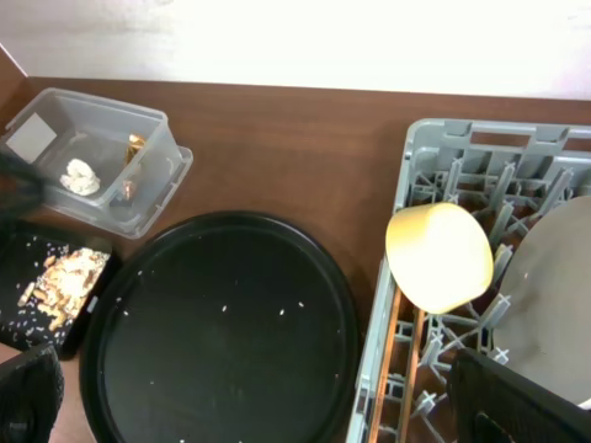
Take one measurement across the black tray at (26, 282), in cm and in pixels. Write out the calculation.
Actual size ≈ 19.6 cm
Edge pixels: (2, 342), (50, 226)
Size in pixels = √((50 - 2)² + (342 - 226)²) = 126 px
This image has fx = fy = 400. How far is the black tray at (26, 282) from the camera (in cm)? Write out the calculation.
Distance = focal length · actual size / size in pixels = 400 · 19.6 / 126 = 62.2 cm
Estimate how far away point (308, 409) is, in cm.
44.3
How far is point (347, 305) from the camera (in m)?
0.487
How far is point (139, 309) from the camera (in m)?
0.566
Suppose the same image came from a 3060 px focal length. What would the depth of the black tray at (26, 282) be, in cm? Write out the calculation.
Distance = focal length · actual size / size in pixels = 3060 · 19.6 / 126 = 476.0 cm
